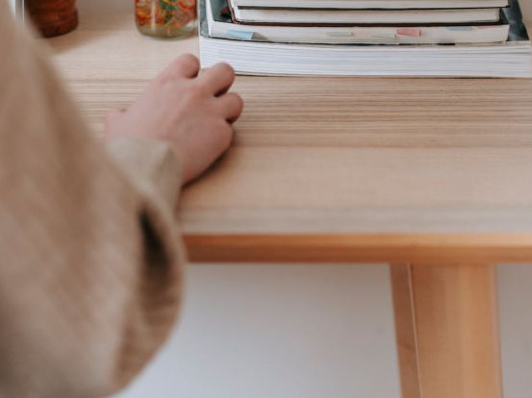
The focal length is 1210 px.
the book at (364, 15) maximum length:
20.5 centimeters
